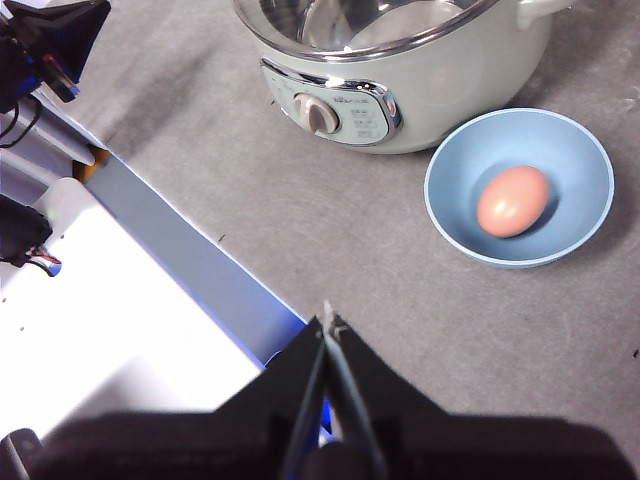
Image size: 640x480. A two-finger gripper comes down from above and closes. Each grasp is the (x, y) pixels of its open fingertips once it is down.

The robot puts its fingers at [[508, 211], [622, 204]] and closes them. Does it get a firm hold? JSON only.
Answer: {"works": true}

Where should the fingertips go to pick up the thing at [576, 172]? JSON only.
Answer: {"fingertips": [[519, 201], [622, 207]]}

